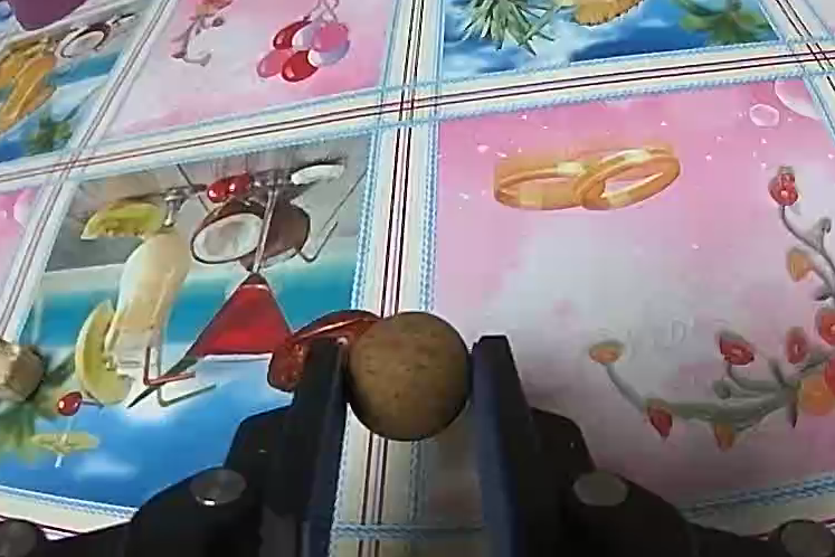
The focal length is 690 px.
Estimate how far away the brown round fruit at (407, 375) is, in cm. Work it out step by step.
Physical size ≈ 2.3 cm
Edges: (407, 312), (407, 440)
Apparent size = 440 - 312 = 128 px
Distance from the camera = focal length * physical size / apparent size = 690 * 2.3 / 128 = 12.4 cm
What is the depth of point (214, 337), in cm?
19.0
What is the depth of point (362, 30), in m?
0.279
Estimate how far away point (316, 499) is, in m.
0.081
